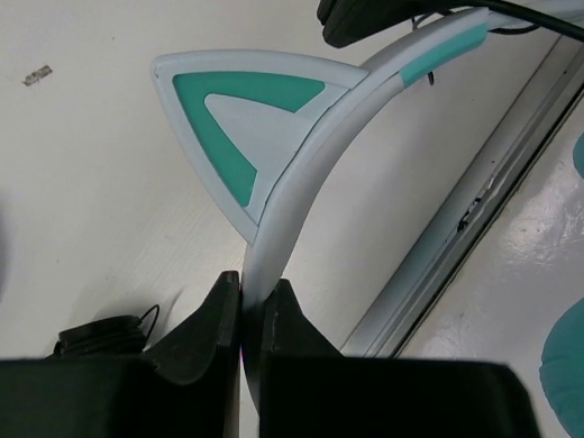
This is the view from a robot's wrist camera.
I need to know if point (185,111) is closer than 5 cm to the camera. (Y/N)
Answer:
N
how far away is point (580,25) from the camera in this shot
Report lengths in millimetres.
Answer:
115 mm
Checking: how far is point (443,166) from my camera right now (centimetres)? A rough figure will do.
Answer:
39 cm
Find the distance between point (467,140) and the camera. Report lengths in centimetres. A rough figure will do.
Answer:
39 cm
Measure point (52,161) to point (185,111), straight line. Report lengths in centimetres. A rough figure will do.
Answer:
37 cm
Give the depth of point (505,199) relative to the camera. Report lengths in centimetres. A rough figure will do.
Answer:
38 cm
